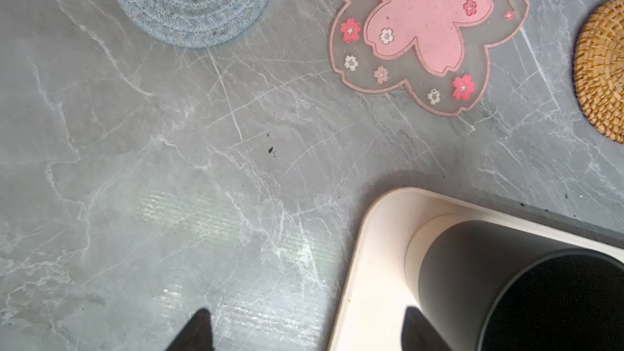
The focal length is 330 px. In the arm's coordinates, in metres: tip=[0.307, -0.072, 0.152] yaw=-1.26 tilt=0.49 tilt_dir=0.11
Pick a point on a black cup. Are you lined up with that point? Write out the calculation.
Black cup: pixel (563, 335)
Spot straight below the gripper: (284, 218)
Error right in the picture: about 0.155 m
Error up in the picture: about -0.054 m
Picture right, in the arm's axes = (cos(yaw), sin(yaw)) = (cos(-1.26), sin(-1.26)) = (0.306, -0.952)
Picture up, in the arm's axes = (-sin(yaw), cos(yaw)) = (0.952, 0.306)
Move = error right * picture right + error up * picture up = 0.155 * (0.306, -0.952) + (-0.054) * (0.952, 0.306) = (-0.004, -0.164) m
New position = tip + move = (0.307, -0.072) + (-0.004, -0.164) = (0.303, -0.236) m
Length of the move = sqrt((-0.004)^2 + (-0.164)^2) = 0.164 m
Lined up (within 0.02 m)? 0.164 >= 0.02, so no
